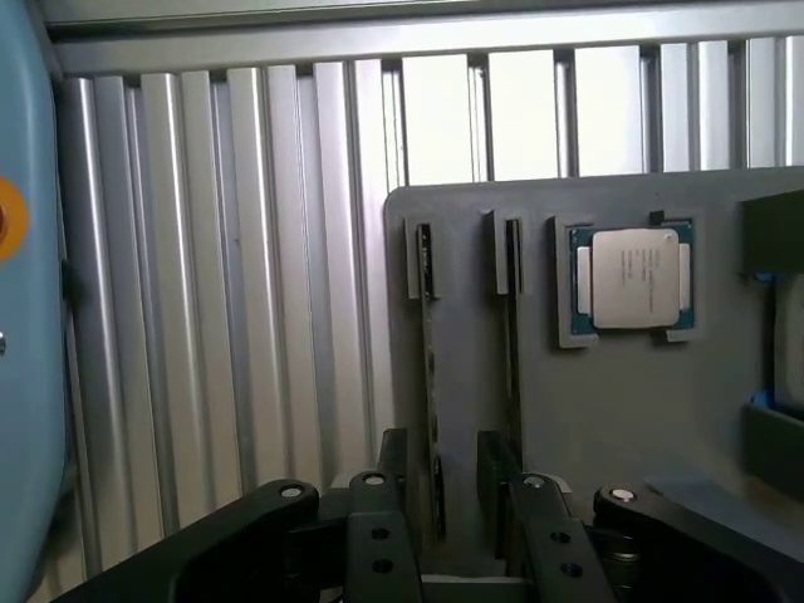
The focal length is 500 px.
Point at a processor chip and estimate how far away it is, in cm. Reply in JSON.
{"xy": [637, 294], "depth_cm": 21.2}
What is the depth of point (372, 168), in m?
0.232
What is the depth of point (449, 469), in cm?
23.2
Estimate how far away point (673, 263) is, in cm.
21.1
